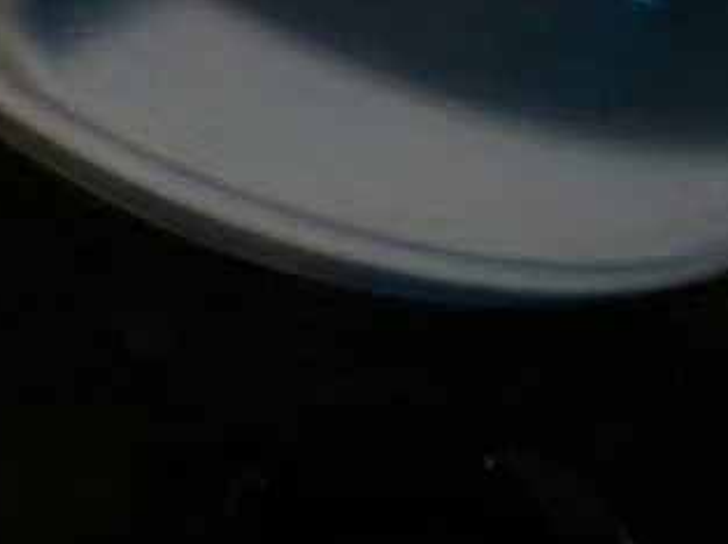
Quick one: depth of pixel [703, 256], in mm?
Answer:
roughly 165 millimeters
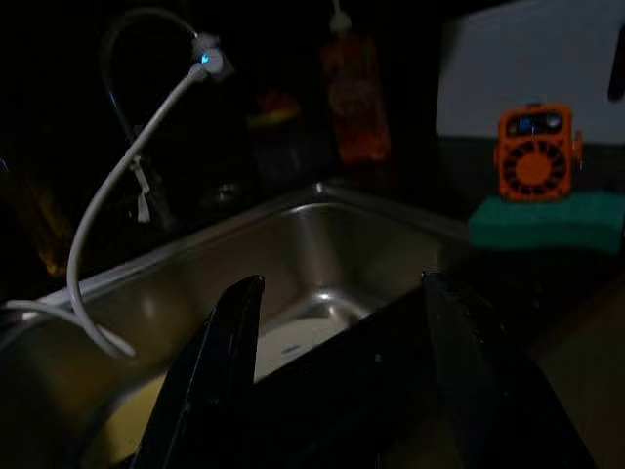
Quick one: depth of pixel [533, 22], in mm?
Answer:
roughly 548 millimeters
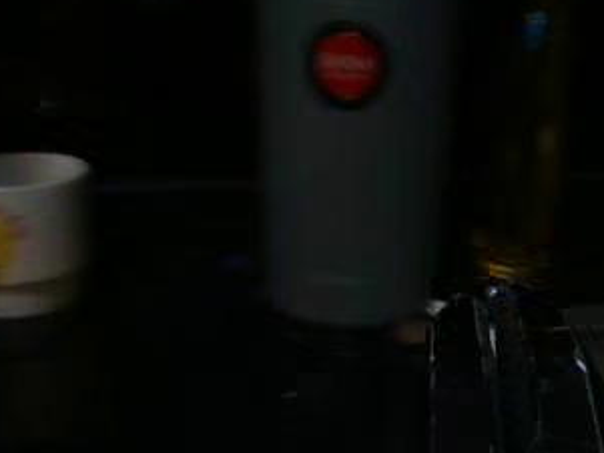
Quick one: depth of pixel [522, 213], in mm?
Answer:
roughly 542 millimeters
